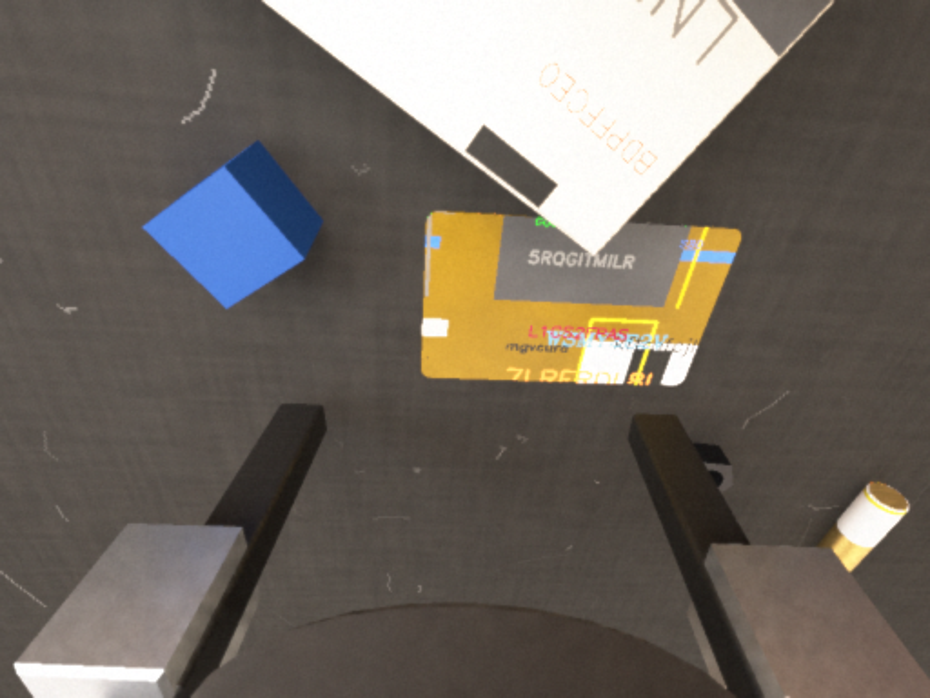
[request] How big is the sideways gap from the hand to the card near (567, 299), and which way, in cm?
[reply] 2.6 centimeters right
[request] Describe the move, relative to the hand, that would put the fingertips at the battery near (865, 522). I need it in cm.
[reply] 15.4 centimeters right; 6.3 centimeters down; 2.4 centimeters forward
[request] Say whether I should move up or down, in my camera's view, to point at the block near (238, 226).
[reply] up
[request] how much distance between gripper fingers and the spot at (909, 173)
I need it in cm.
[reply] 13.2 centimeters
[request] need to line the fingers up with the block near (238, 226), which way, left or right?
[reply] left
